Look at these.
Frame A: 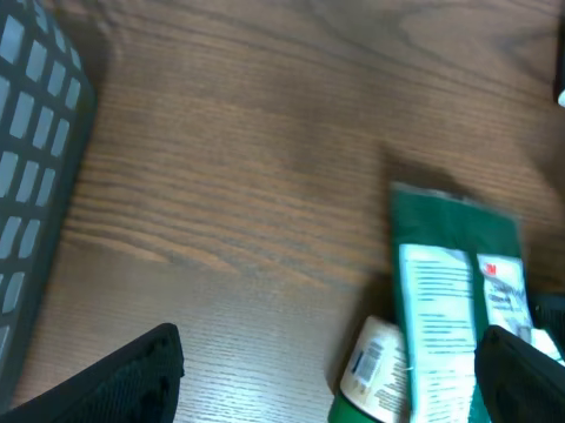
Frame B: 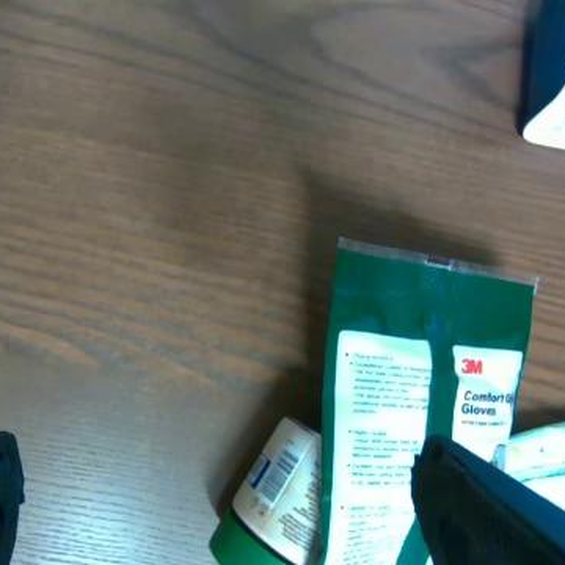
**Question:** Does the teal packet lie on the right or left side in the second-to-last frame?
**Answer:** right

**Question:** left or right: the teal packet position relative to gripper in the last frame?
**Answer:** right

